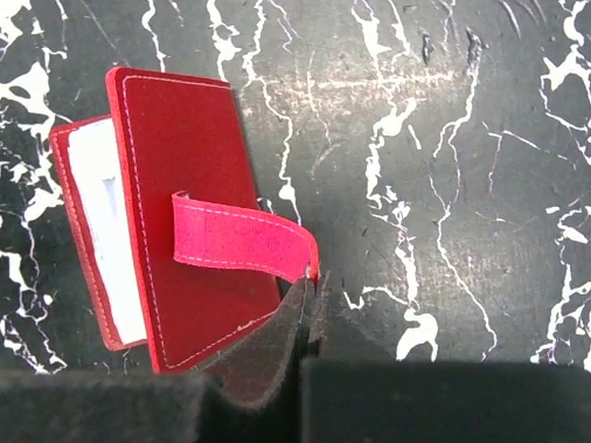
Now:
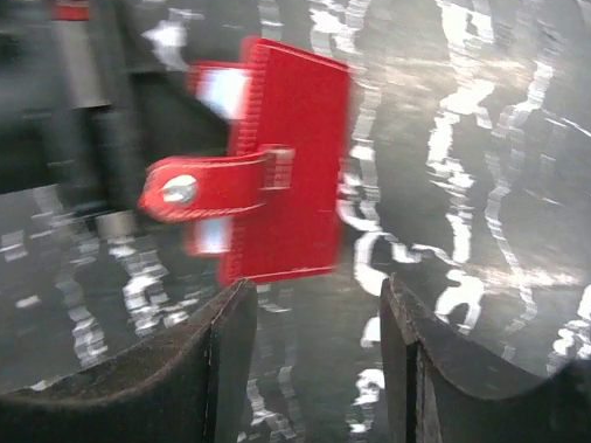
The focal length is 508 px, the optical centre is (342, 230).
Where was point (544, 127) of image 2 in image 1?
[484, 142]
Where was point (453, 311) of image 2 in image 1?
[412, 354]
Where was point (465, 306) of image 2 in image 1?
[425, 347]
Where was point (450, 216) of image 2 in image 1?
[399, 252]
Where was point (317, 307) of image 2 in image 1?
hidden
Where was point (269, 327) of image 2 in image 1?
hidden
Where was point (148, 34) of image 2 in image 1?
[14, 81]
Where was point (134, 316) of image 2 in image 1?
hidden
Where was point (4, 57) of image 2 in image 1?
out of view
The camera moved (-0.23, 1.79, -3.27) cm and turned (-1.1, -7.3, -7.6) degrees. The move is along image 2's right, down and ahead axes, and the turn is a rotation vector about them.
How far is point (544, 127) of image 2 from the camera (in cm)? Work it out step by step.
Same point in image 1: (484, 142)
Lens distortion: small
Corrected for the turn = (484, 142) rotated by (1.1, 7.3, 7.6) degrees = (569, 153)
Disparity in y = 153 − 127 = 26 px
Pixels from centre = 153 − 230 = -77 px
Depth = (focal length × move down − pixels from centre × move ahead) / disparity = (508 × 1.79 − (-77) × (-3.27)) / 26 = (909.32 − 251.79) / 26 = 657.53 / 26 = 25.3 cm
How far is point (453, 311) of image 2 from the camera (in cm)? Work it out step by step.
Same point in image 1: (412, 354)
Lens distortion: small
Corrected for the turn = (412, 354) rotated by (1.1, 7.3, 7.6) degrees = (462, 359)
Disparity in y = 359 − 311 = 48 px
Pixels from centre = 359 − 230 = 129 px
Depth = (focal length × move down − pixels from centre × move ahead) / disparity = (508 × 1.79 − 129 × (-3.27)) / 48 = (909.32 − (-421.83)) / 48 = 1331.15 / 48 = 27.7 cm
